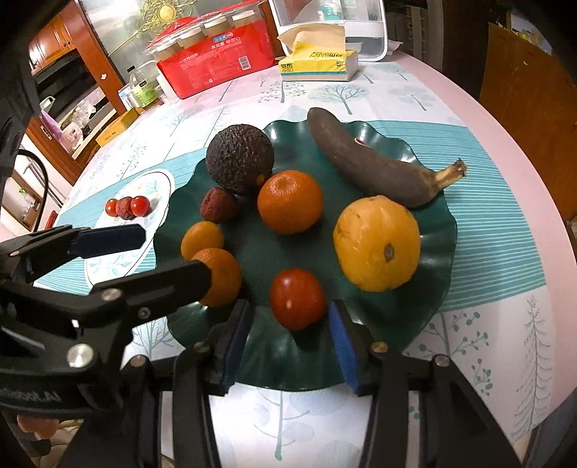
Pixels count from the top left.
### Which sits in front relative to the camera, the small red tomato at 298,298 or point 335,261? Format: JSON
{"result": "small red tomato at 298,298"}

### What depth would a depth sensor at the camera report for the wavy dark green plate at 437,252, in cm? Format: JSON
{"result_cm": 12.0}

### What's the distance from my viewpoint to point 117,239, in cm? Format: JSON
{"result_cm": 11.9}

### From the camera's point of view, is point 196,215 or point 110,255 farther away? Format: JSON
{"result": "point 110,255"}

